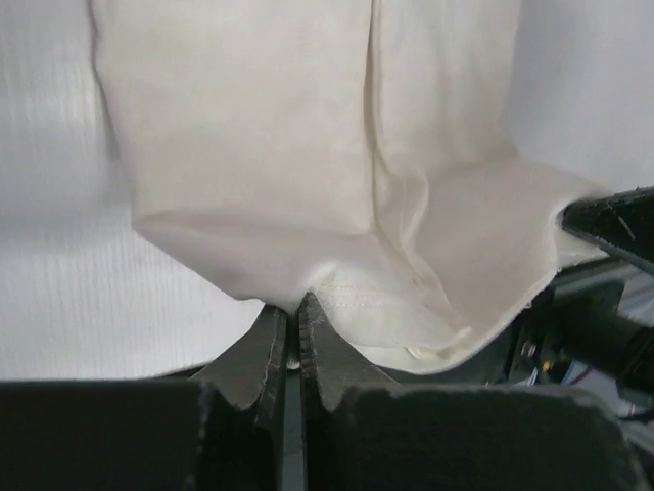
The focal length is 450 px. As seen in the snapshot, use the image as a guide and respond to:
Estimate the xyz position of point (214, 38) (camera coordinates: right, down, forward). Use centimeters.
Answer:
(-4.9, -8.8, 18.7)

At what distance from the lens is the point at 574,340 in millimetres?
461

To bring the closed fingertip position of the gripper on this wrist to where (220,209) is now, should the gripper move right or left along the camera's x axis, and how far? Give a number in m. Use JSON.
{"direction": "left", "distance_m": 0.039}

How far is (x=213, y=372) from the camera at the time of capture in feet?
0.27

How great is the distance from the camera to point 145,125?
181mm

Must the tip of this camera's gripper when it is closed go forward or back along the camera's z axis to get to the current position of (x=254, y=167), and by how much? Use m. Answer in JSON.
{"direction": "forward", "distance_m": 0.064}

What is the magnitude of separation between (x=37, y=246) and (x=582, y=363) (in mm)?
479

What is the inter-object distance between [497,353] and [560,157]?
18.1 cm

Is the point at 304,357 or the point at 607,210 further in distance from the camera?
the point at 607,210

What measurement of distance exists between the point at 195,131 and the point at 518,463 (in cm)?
18.9

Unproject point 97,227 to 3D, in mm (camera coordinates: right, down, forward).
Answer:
(-100, -8, 187)

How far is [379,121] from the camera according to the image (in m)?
0.24

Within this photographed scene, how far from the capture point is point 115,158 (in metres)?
0.18

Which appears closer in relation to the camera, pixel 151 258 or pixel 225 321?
pixel 151 258

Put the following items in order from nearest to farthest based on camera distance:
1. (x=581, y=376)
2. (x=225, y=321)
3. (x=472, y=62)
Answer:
(x=225, y=321)
(x=472, y=62)
(x=581, y=376)

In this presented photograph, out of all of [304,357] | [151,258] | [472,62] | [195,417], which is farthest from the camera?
[472,62]

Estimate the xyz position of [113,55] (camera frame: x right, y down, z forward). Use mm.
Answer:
(-84, -74, 168)

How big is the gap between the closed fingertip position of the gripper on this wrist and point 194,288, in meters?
0.09

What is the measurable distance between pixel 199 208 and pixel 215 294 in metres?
0.05

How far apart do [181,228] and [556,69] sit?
29.2 centimetres

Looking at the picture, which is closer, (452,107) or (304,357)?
(304,357)

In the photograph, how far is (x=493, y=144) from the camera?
0.962ft

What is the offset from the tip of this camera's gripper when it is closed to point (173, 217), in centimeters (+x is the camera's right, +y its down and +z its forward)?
(-5.8, -3.0, 4.8)

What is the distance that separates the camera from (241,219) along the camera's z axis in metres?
0.21

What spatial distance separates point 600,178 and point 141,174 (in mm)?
402

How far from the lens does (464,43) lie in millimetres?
264

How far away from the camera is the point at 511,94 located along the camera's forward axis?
30.9 centimetres
